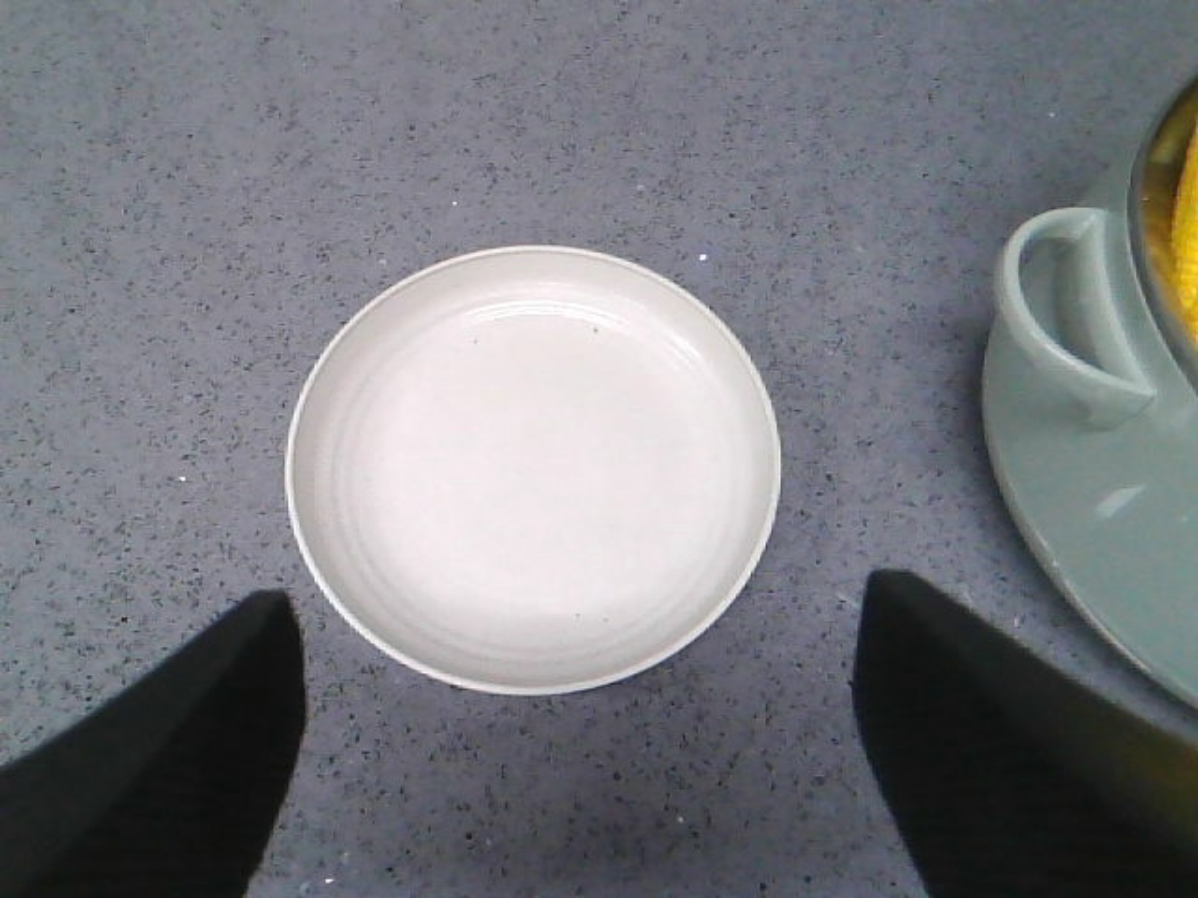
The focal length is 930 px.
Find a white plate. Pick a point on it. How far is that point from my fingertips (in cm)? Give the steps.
Where the fingertips would meet: pixel (580, 643), depth: about 12.0 cm
White plate: pixel (534, 459), depth: about 38.5 cm
Forward = object depth - fingertip depth = 38.5 - 12.0 = 26.5 cm
Right of the fingertips: about -1.8 cm
Down from the fingertips: about -1.0 cm
Straight-line distance = sqrt(forward^2 + right^2 + down^2) = sqrt(26.5^2 + (-1.8)^2 + (-1.0)^2) = 26.6 cm
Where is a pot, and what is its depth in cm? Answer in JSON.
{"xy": [1092, 354], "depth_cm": 29.7}
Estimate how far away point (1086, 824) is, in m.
0.067
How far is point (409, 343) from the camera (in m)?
0.403
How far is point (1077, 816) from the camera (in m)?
0.068
